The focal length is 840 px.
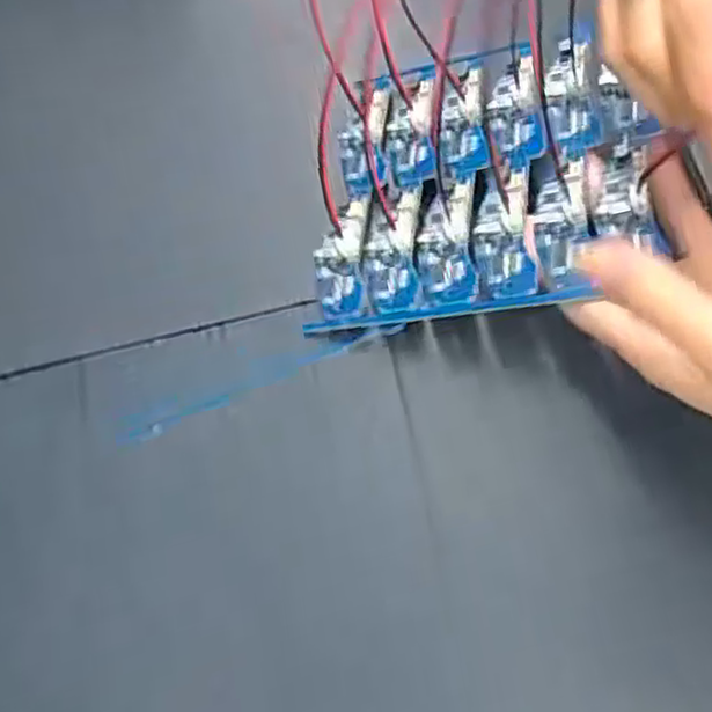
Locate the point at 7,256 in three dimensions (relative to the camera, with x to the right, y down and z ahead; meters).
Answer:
(-0.176, -0.056, 0.467)

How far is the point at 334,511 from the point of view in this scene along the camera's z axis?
13.96 inches

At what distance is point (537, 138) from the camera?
0.346m

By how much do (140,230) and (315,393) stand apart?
18.3 cm

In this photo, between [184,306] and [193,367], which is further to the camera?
[184,306]

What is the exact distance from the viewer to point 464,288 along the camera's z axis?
1.105 feet

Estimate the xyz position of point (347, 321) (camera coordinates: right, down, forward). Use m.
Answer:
(-0.002, -0.017, 0.364)

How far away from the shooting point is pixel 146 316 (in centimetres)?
48.1

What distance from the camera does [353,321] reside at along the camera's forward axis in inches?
14.29

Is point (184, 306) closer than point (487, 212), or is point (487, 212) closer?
point (487, 212)

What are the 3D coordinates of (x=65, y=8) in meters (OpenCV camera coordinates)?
(-0.168, -0.205, 0.495)

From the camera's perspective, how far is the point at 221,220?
1.649ft

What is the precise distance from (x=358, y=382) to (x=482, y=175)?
10.2 centimetres

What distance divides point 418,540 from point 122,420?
129 millimetres

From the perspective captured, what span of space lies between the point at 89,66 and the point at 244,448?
25.9cm

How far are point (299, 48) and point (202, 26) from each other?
5.9 cm

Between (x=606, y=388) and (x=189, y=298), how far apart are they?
245mm

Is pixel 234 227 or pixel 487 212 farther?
pixel 234 227

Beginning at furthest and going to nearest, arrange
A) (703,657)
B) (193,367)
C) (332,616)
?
(193,367) → (332,616) → (703,657)

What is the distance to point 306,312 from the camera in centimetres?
37.9

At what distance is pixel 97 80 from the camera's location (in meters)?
0.489

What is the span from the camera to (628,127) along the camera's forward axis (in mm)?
321

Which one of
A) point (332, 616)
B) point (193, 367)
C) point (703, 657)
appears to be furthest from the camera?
point (193, 367)
